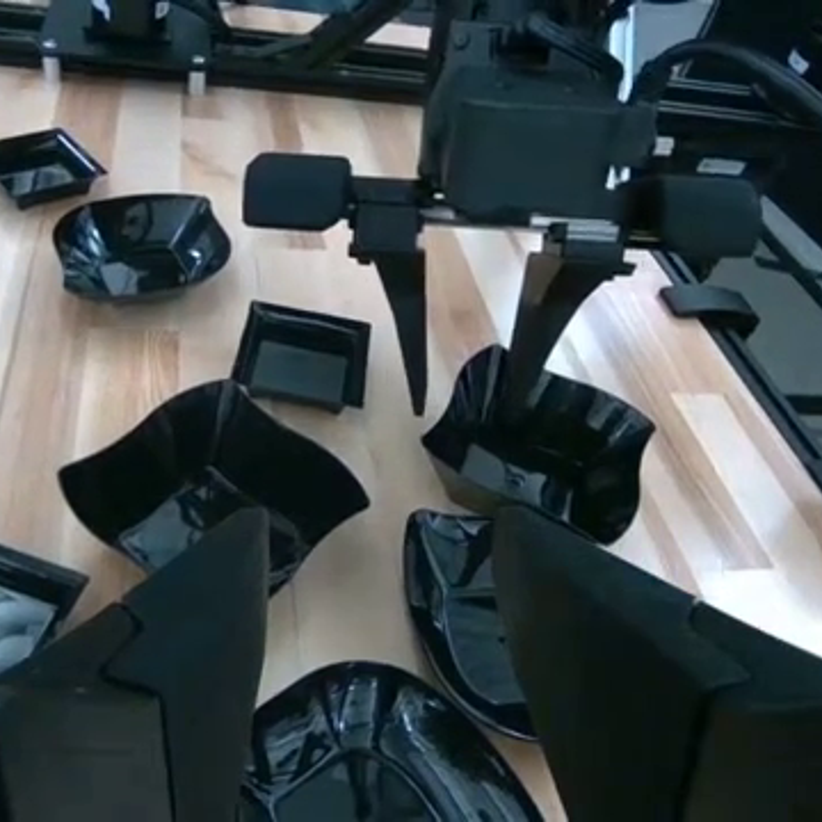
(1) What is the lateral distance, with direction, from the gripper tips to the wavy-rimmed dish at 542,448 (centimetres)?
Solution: 8.9 right
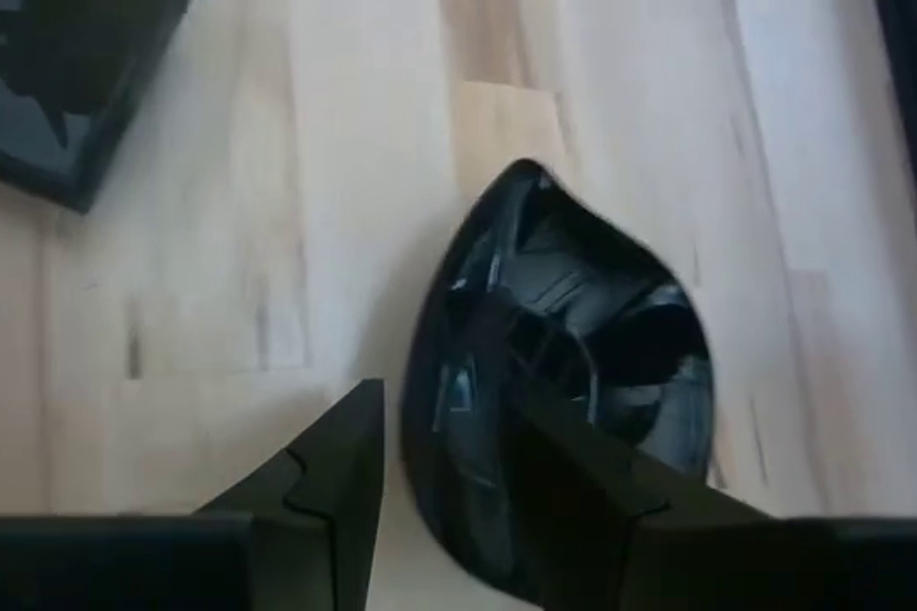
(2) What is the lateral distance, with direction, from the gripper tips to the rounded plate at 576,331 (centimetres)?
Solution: 3.4 right
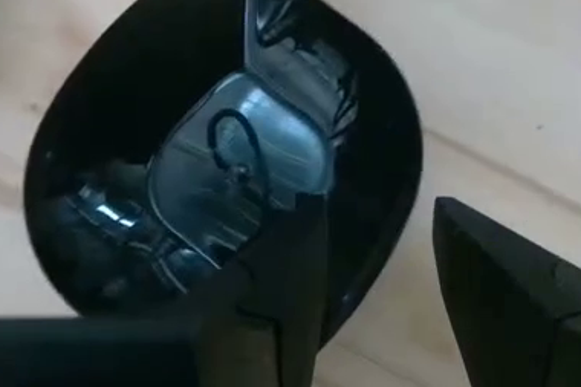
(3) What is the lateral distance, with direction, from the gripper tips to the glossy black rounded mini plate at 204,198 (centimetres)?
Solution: 4.3 left
